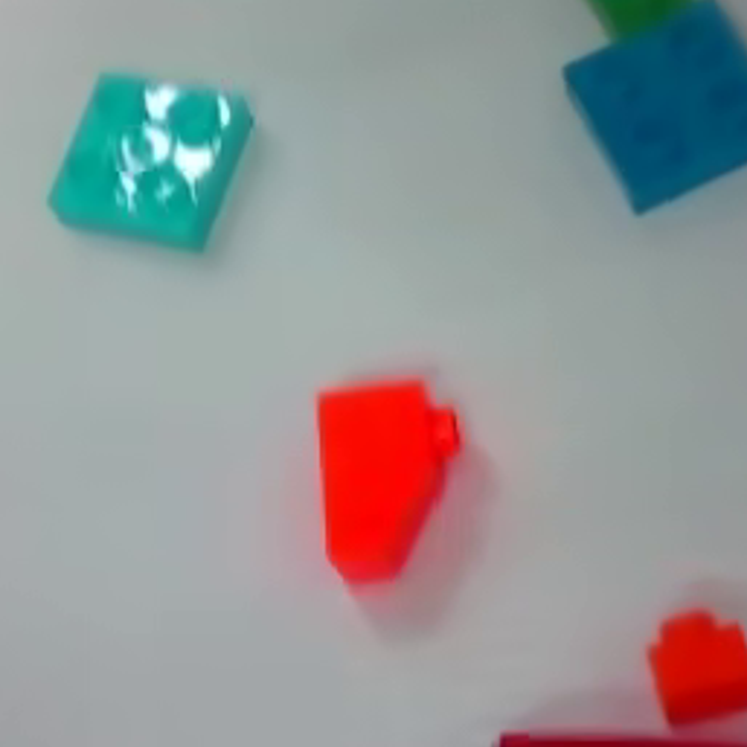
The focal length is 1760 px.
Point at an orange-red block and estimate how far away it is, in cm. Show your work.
Pixel: (385, 437)
Opposite edges: (385, 385), (397, 573)
Size in the image = √((397 − 385)² + (573 − 385)²) = 188 px
Real size ≈ 3.2 cm
Depth = focal length × real size ÷ size in the image = 1760 × 3.2 ÷ 188 = 30.0 cm
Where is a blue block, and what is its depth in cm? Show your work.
Pixel: (675, 97)
Opposite edges: (645, 33), (716, 176)
Size in the image = √((716 − 645)² + (176 − 33)²) = 160 px
Real size ≈ 3.1 cm
Depth = focal length × real size ÷ size in the image = 1760 × 3.1 ÷ 160 = 34.1 cm
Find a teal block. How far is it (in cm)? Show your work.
Pixel: (158, 146)
Opposite edges: (121, 234), (181, 85)
Size in the image = √((181 − 121)² + (234 − 85)²) = 161 px
Real size ≈ 3.2 cm
Depth = focal length × real size ÷ size in the image = 1760 × 3.2 ÷ 161 = 35.0 cm
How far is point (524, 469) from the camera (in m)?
0.305
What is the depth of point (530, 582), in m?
0.296
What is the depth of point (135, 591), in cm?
31.0
